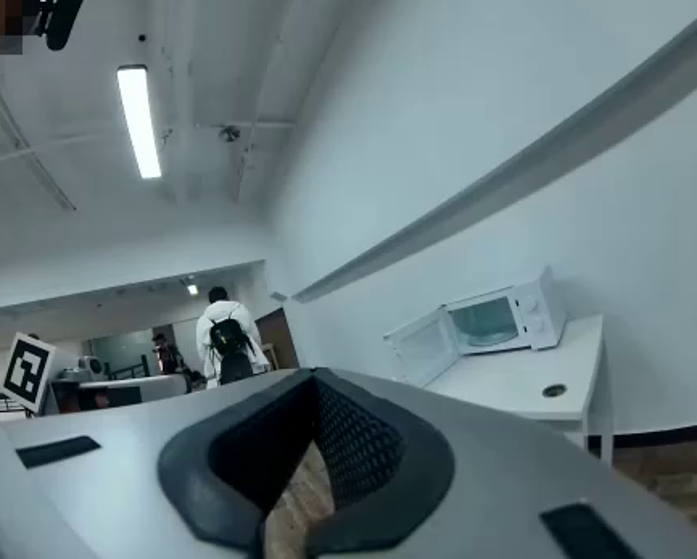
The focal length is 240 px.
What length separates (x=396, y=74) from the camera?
115.2cm

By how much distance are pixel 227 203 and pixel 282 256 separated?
1229 millimetres

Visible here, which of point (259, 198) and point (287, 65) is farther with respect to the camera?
point (259, 198)

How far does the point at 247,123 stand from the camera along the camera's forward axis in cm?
198.8

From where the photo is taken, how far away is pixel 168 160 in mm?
2148

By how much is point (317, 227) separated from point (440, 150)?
144.5cm

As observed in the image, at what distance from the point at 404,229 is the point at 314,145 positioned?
1.263 m

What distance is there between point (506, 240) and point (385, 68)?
1.235 meters

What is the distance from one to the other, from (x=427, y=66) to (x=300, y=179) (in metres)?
1.714

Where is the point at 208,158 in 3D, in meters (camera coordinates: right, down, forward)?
(-1.684, -1.451, 2.424)

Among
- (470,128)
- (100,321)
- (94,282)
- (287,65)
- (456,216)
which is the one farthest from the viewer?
(100,321)

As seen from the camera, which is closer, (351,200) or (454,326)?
(454,326)

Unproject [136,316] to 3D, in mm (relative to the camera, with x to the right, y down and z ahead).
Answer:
(-4032, 825, 3667)

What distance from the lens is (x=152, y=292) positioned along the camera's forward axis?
3.893 m

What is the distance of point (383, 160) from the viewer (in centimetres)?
144.6

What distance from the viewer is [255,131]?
84.95 inches

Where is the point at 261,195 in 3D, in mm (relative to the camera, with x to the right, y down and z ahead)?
(-1346, -1299, 3477)

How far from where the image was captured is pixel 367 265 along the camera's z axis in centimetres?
211.6

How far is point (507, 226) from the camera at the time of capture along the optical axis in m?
1.108

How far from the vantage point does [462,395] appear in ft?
2.500

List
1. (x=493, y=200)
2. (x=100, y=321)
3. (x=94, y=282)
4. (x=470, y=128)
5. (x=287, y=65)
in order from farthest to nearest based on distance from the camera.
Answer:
(x=100, y=321) → (x=94, y=282) → (x=287, y=65) → (x=493, y=200) → (x=470, y=128)

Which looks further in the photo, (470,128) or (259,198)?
(259,198)

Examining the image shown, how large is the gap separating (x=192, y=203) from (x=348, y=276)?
2.599 m
